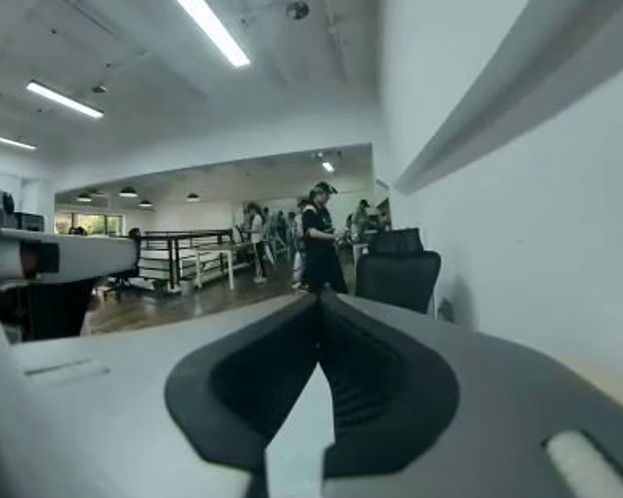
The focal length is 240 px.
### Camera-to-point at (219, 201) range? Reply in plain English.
In this image, the depth of the point at (219, 201) is roughly 4.79 meters.

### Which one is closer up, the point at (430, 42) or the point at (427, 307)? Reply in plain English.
Looking at the point at (430, 42) and the point at (427, 307), what sits nearer the lens is the point at (430, 42).

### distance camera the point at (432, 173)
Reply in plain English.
The camera is separated from the point at (432, 173) by 1.57 meters.

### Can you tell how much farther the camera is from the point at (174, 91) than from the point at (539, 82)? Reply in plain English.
The depth of the point at (174, 91) exceeds that of the point at (539, 82) by 2.85 meters.

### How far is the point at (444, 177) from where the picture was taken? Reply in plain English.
Along the camera's viewing axis, the point at (444, 177) is 1.33 meters out.

